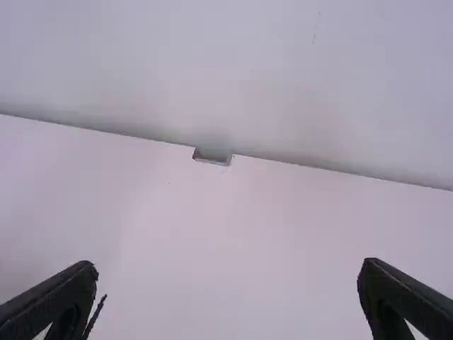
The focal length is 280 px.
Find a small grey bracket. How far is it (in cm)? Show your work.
Location: (212, 156)
Endpoints: (194, 151), (231, 158)
Span in pixels = sqrt((231 - 194)^2 + (158 - 151)^2) = 38 px
Real span: about 6.8 cm
Depth = focal length * real span / span in pixels = 280 * 6.8 / 38 = 50.1 cm
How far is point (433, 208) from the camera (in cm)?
44.0
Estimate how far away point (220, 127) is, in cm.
47.8
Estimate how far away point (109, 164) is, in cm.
45.3
